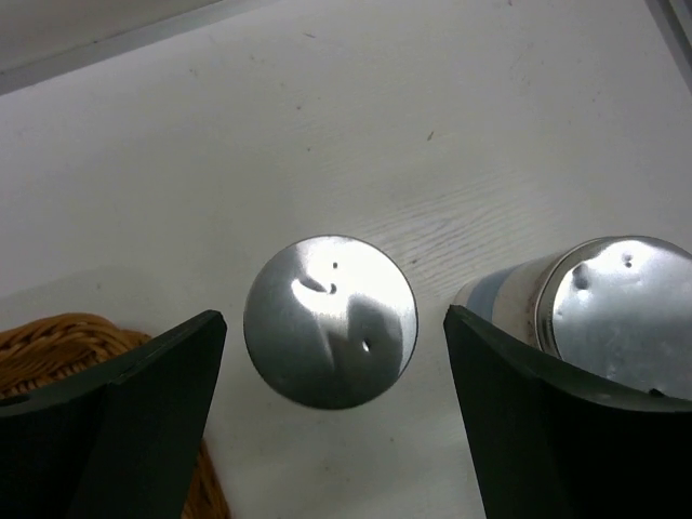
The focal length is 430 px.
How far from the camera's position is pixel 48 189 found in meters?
0.300

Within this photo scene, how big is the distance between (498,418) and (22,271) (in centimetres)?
32.8

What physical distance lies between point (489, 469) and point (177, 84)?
31.8 cm

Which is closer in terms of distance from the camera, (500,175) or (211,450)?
(211,450)

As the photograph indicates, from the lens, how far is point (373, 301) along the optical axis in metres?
0.140

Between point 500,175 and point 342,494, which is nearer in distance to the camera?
point 342,494

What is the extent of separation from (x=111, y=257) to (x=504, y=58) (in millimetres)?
316

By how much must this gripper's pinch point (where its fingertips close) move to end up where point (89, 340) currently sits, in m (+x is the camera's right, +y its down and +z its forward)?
(-0.132, 0.022, 0.075)

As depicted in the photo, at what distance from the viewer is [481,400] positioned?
4.30 inches

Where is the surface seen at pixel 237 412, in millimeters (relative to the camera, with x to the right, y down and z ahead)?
(-73, 98, 279)

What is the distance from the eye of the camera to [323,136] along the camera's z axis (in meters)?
0.303

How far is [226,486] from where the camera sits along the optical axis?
0.896ft

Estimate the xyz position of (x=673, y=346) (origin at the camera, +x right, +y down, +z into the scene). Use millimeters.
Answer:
(107, 27, 138)

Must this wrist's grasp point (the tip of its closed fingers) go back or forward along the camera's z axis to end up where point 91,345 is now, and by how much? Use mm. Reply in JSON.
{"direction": "forward", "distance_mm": 75}

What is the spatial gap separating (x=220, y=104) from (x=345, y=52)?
0.100 meters

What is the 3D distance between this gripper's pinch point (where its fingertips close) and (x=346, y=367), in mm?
19

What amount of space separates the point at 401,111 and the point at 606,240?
0.648ft

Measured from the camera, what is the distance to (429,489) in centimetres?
27.2

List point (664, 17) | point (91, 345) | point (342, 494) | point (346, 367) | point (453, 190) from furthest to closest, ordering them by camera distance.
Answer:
point (664, 17), point (453, 190), point (342, 494), point (91, 345), point (346, 367)

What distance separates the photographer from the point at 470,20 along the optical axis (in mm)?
315

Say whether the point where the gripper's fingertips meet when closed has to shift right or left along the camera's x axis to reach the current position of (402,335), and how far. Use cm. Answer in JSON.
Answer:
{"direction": "right", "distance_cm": 2.3}

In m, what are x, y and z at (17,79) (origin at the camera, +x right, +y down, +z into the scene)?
(-0.248, -0.138, 0.316)

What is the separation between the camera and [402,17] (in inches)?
12.43

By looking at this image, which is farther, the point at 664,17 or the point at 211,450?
the point at 664,17

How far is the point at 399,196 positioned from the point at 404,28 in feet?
0.425

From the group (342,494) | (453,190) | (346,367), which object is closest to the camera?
(346,367)

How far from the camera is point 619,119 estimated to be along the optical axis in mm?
304
